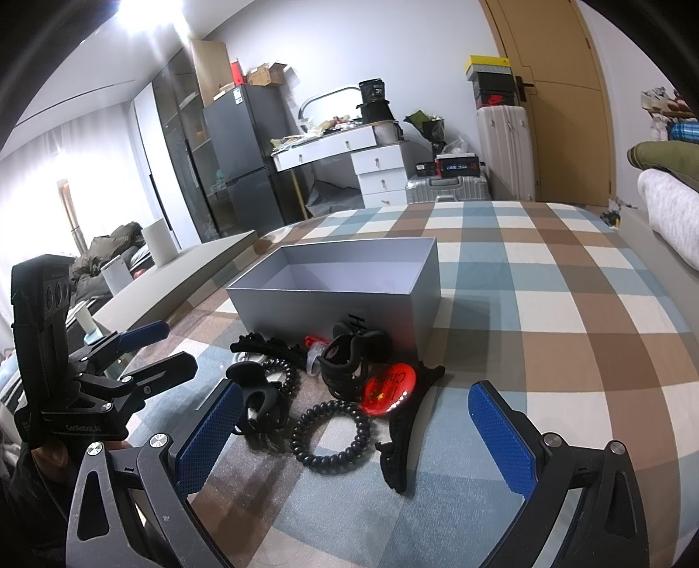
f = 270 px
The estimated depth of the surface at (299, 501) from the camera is 12.2 cm.
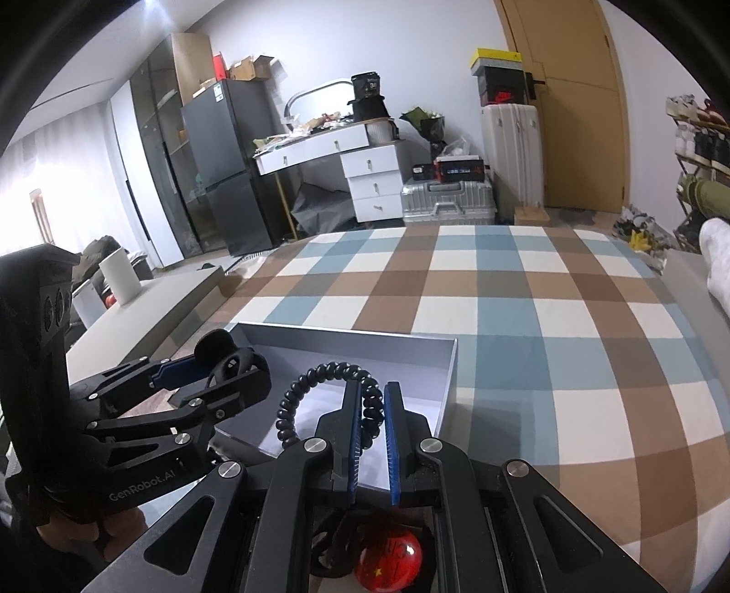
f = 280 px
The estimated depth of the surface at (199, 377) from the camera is 16.2 cm.
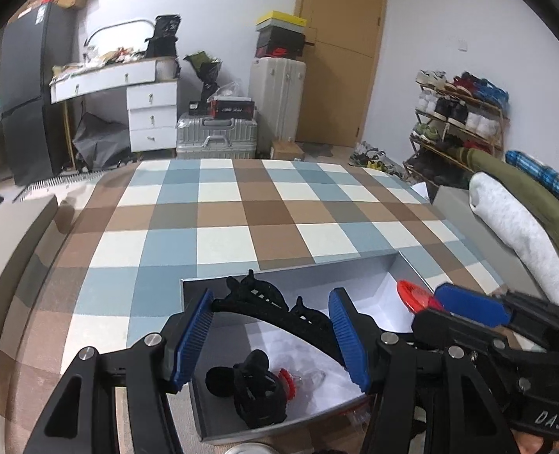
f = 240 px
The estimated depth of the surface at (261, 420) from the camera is 9.1 cm.
